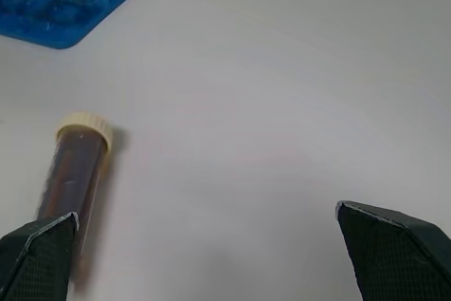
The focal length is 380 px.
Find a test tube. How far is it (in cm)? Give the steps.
Position in the image: (83, 148)
Edges: (44, 194), (92, 203)
Apparent size = √((92 - 44)² + (203 - 194)²) = 49 px
Actual size ≈ 2.5 cm
Distance = focal length · actual size / apparent size = 380 · 2.5 / 49 = 19.4 cm
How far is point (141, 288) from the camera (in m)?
0.18
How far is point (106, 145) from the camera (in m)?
0.22
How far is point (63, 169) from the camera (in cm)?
19.7
